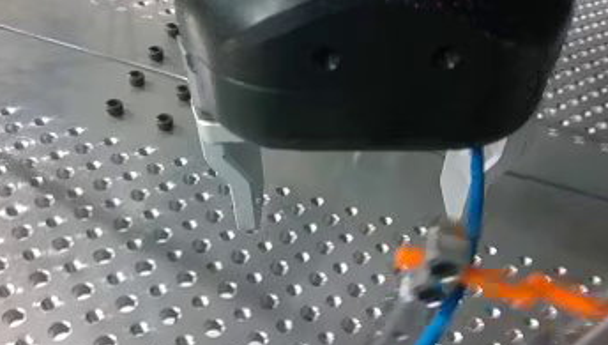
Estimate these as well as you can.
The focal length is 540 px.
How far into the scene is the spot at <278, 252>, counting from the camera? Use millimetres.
It's 273 mm away.

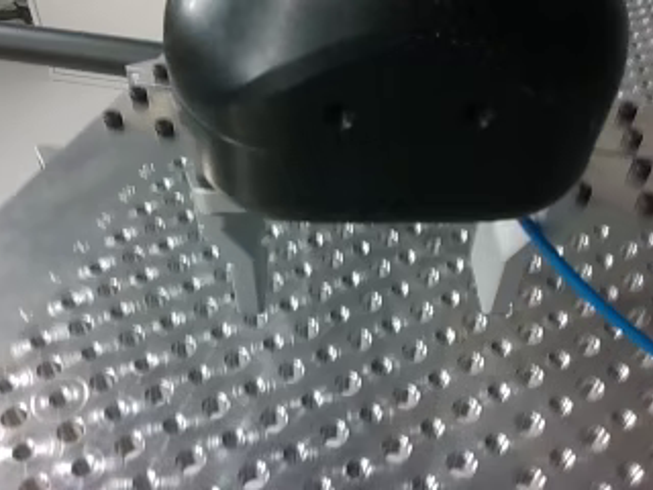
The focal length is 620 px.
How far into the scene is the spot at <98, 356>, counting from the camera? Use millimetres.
It's 216 mm away.

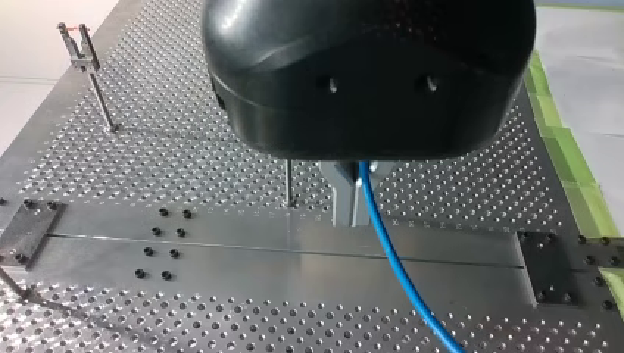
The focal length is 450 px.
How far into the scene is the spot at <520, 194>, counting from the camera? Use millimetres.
It's 611 mm away.

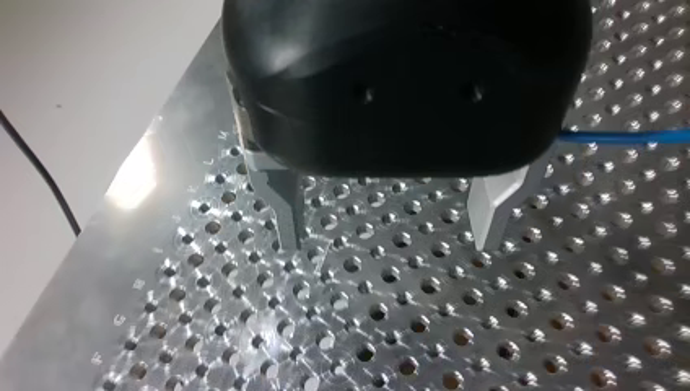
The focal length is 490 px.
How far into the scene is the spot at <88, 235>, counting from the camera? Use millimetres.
It's 274 mm away.

